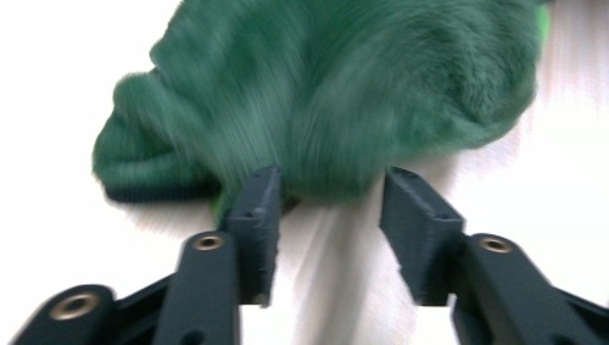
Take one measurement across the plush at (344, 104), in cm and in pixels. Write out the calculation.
Actual size ≈ 14.5 cm
Endpoints: (115, 104), (527, 104)
Size in pixels = 527 - 115 = 412 px
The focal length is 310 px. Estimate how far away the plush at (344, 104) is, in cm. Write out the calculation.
Distance from the camera = focal length · actual size / size in pixels = 310 · 14.5 / 412 = 10.9 cm
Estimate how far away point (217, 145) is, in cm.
11.3
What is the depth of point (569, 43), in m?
0.186
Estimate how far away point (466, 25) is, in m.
0.091
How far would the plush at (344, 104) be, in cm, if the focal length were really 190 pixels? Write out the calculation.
Distance from the camera = focal length · actual size / size in pixels = 190 · 14.5 / 412 = 6.7 cm
